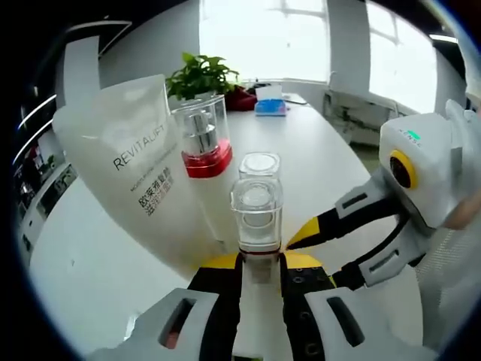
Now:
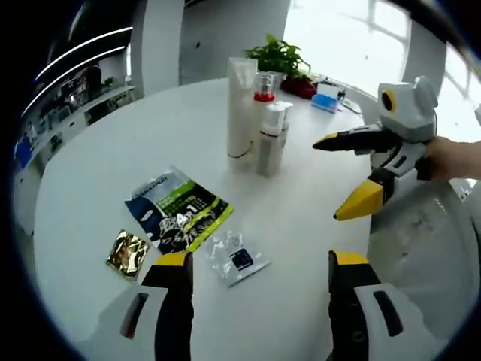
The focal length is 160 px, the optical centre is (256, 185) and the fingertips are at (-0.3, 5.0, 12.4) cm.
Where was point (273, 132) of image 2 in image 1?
[267, 248]
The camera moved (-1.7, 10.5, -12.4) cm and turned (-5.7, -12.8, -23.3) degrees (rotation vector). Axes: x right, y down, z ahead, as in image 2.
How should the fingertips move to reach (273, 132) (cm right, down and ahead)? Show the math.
In image 1: (267, 248)
Lens distortion: small
Corrected for the turn = (267, 248) rotated by (5.7, 12.8, 23.3) degrees = (279, 238)
Disparity in y = 238 - 132 = 106 px
Pixels from centre = 238 - 185 = 53 px
Depth = (focal length * move down - pixels from centre * move ahead) / disparity = (160 * 10.5 - 53 * (-12.4)) / 106 = (1680 - (-657.2)) / 106 = 2337.2 / 106 = 22.0 cm
Right of the camera: about 2.4 cm
Down from the camera: about -7.7 cm
Offset = (right, down, depth) - fingertips = (2.4, -7.7, 22.0) - (-0.3, 5.0, 12.4) = (2.7, -12.7, 9.6) cm
Would closing now pinch that exact spot? no
